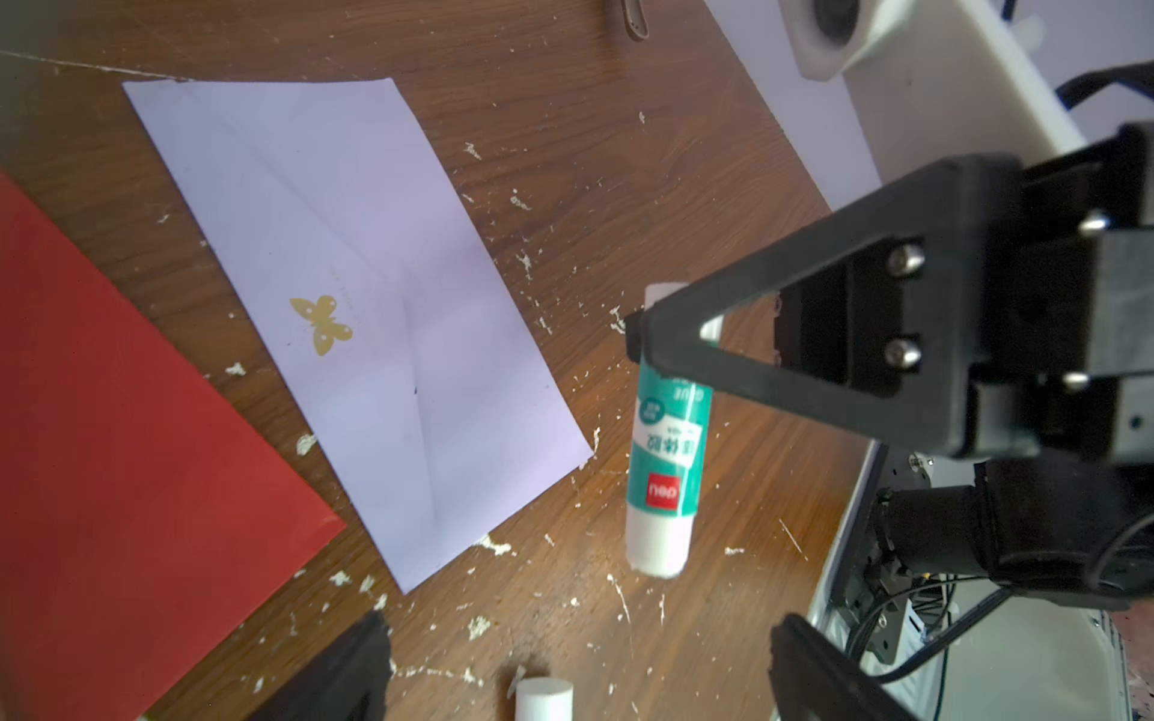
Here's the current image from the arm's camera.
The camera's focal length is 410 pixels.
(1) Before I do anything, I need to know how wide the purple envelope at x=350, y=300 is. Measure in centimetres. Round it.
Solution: 11
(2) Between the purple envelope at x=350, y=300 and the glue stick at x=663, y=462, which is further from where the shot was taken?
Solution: purple envelope
